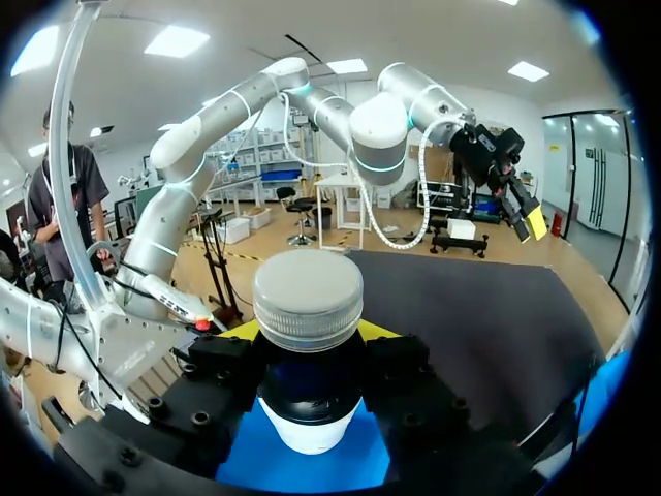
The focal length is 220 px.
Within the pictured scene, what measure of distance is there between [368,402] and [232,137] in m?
5.376

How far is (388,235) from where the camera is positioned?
2.643 metres

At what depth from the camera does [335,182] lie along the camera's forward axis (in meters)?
2.067

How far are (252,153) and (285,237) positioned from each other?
2732 millimetres

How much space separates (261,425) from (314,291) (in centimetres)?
22.0

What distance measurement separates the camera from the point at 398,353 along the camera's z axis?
0.236 ft

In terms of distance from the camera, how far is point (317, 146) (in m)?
4.093

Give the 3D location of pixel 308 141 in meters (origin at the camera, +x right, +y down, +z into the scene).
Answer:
(-0.200, -1.995, 4.000)

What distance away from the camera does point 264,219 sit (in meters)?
3.140

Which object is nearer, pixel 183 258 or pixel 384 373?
pixel 384 373

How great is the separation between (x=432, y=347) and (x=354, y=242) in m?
2.271

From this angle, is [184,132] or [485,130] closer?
[485,130]

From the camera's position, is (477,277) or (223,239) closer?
(477,277)

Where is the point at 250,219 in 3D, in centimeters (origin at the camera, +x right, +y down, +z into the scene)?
(-94.9, -31.3, 294.9)

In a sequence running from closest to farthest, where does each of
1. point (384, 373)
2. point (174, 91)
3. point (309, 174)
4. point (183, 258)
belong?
point (384, 373)
point (183, 258)
point (174, 91)
point (309, 174)

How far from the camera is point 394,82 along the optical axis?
0.959 ft

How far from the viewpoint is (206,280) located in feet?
5.991

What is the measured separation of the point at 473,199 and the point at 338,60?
3152 millimetres

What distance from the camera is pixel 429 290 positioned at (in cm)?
40.0

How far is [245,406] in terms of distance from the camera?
2.56 inches

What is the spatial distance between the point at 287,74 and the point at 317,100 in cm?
12.5

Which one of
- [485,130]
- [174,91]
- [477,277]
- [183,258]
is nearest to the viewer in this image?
[485,130]

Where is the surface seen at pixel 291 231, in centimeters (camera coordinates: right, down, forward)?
(-34.9, -13.1, 285.1)
